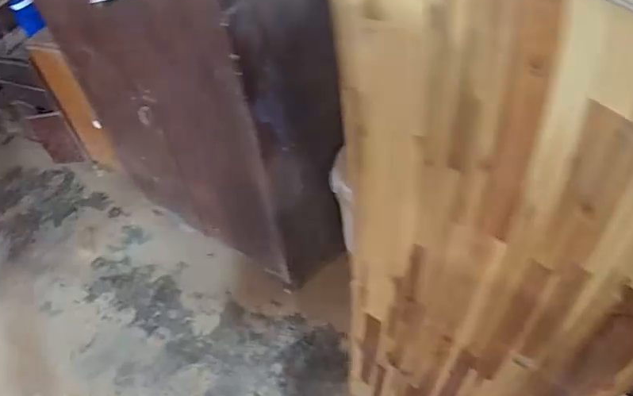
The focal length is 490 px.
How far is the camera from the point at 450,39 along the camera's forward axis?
0.484m

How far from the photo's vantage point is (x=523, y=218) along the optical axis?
1.903ft

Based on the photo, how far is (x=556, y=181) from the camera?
511mm

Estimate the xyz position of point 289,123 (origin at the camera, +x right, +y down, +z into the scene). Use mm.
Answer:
(-70, -213, 1389)

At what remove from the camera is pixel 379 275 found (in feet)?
2.833

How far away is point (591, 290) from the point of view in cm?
56.2

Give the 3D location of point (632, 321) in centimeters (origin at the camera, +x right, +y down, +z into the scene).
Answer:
(41.7, 11.7, 51.6)

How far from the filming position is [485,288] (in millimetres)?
707

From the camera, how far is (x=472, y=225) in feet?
2.130

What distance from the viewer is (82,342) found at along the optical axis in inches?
70.37

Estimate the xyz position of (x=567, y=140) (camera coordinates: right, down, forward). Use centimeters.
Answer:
(27.0, -7.6, 46.8)

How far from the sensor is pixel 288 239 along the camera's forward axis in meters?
1.652
